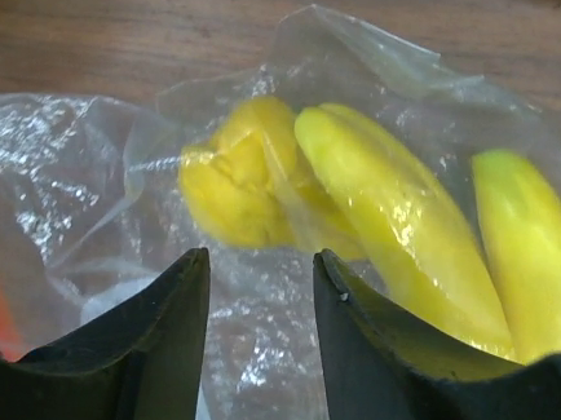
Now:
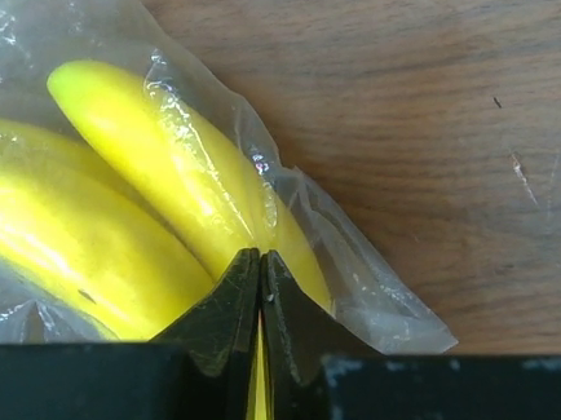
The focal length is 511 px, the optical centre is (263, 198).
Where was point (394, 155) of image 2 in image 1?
out of view
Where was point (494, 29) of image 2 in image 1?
out of view
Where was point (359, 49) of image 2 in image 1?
out of view
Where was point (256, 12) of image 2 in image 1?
hidden
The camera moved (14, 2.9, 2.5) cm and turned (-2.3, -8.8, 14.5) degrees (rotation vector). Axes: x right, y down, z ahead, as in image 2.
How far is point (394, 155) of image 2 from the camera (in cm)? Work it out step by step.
Match in image 1: out of view, so can't triangulate
Depth by eye ≈ 17.9 cm
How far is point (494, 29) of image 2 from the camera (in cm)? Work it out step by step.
Match in image 1: out of view, so can't triangulate
Depth by eye ≈ 15.8 cm
